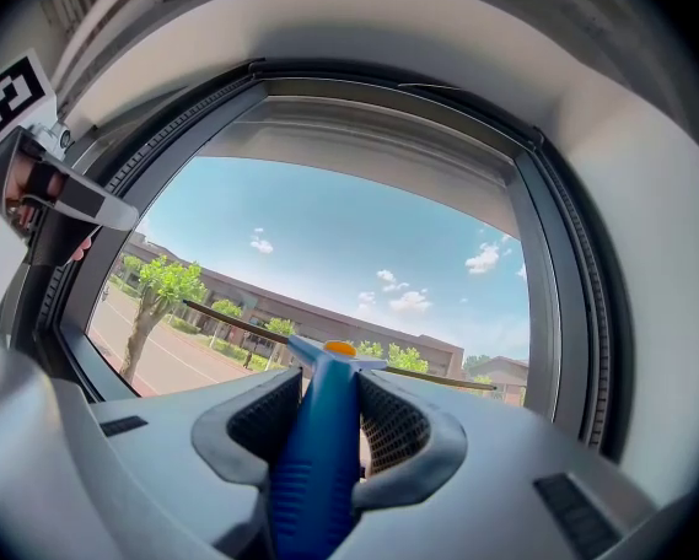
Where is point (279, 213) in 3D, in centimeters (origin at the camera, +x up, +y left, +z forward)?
(15.5, 16.0, 39.2)

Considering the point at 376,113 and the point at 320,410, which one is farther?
the point at 376,113

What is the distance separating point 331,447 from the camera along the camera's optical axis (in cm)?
6.1

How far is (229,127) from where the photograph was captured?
0.322 metres

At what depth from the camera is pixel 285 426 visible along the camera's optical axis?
0.079 meters

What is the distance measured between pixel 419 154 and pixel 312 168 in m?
0.294

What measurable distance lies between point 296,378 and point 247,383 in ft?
0.092

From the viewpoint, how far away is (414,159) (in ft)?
1.421

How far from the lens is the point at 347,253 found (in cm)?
37.3

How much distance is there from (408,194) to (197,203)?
542 mm

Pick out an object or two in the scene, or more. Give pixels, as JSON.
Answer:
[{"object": "squeegee", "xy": [313, 453]}, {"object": "blade", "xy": [226, 317]}]

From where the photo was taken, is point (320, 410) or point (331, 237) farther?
point (331, 237)

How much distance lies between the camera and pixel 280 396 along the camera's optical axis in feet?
0.250

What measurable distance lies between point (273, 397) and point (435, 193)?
495 millimetres

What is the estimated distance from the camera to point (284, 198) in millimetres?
402

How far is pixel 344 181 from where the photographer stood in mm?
415

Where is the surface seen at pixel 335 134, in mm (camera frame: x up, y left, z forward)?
(414, 31, 442)

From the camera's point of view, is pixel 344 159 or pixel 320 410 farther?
pixel 344 159
